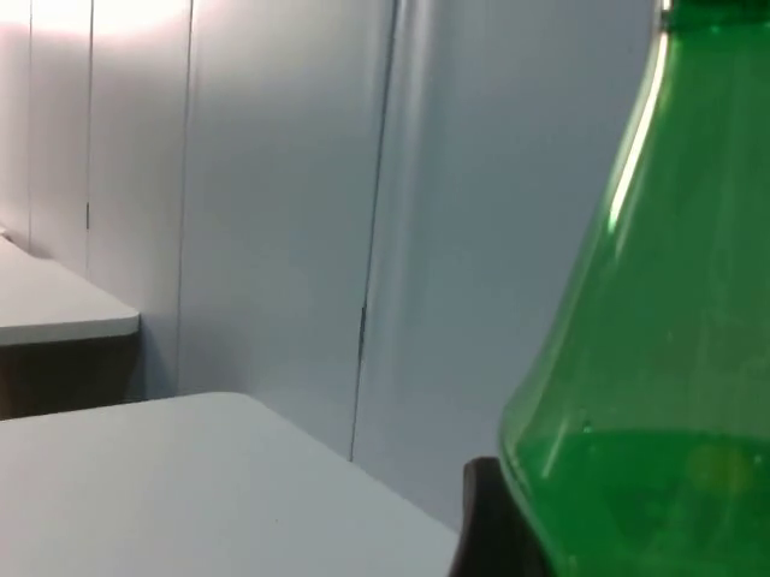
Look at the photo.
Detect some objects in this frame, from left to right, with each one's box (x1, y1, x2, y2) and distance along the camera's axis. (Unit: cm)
- grey metal cabinet: [29, 0, 91, 275], 124.0 cm
- grey metal cabinet: [88, 0, 191, 398], 95.9 cm
- grey metal cabinet: [179, 0, 393, 456], 70.1 cm
- grey metal cabinet: [354, 0, 651, 527], 49.6 cm

